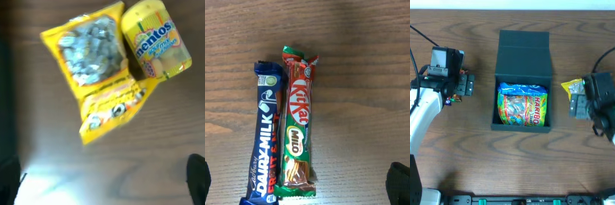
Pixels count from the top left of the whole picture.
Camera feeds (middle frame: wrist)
In this image, which is closer: the spot at pixel [205, 80] or the blue Dairy Milk bar at [266, 139]?

the blue Dairy Milk bar at [266, 139]

Length of the straight line joining the blue Dairy Milk bar at [266, 139] and the green KitKat Milo bar at [298, 125]? (in centimetres)

approx. 3.1 cm

Tell me how far into the scene the green KitKat Milo bar at [298, 125] sits, measured from the camera. (in centimetres)

approx. 17.1 cm

I'm wondering how far the spot at pixel [360, 55] is from the spot at pixel [332, 190]. (in centimetres)

approx. 14.0 cm

What distance separates the spot at pixel [304, 193] from the spot at pixel [205, 80]? (in centimetres)

approx. 15.7 cm

how far the spot at pixel [354, 42] from the spot at pixel [390, 192]
(in centimetres)

approx. 15.3 cm

